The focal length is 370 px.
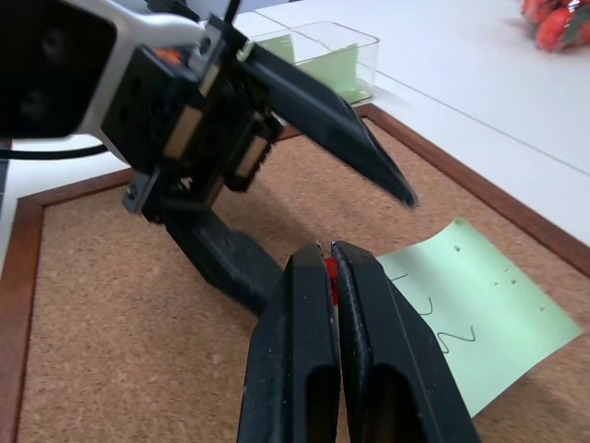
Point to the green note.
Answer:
(480, 317)

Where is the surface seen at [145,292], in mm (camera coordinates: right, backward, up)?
(-77, -193, -37)

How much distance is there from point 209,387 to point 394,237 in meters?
0.123

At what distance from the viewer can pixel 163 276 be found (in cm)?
20.0

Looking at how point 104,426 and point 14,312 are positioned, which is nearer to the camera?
point 104,426

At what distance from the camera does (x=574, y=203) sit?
0.231 meters

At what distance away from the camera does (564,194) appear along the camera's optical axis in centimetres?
23.8

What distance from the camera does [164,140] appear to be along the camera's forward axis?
0.400 feet

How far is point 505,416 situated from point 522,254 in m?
0.090

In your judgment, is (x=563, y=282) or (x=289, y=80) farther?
(x=563, y=282)

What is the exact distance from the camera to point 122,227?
0.777 ft

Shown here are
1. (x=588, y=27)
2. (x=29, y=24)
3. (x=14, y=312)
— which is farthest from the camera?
(x=588, y=27)

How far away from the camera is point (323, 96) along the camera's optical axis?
126mm

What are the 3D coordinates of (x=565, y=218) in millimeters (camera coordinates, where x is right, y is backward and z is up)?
(170, -221, 3)

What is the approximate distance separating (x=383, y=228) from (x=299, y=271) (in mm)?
145

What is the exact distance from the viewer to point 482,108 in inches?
13.12

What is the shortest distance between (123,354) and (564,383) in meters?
0.187

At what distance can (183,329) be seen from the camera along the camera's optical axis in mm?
170

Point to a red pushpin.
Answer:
[331,269]
